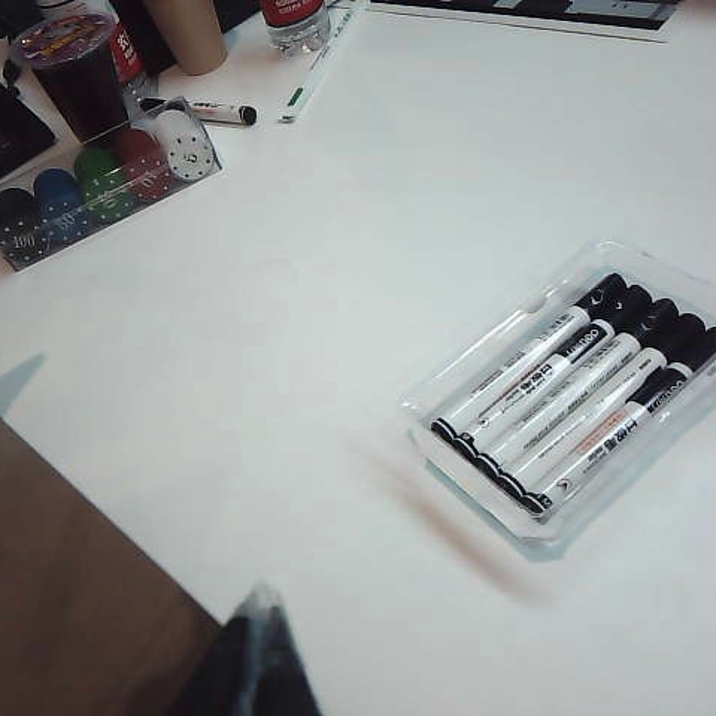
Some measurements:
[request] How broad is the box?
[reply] Roughly 11.3 centimetres
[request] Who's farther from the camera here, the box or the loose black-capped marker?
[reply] The loose black-capped marker
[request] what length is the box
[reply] Roughly 17.2 centimetres
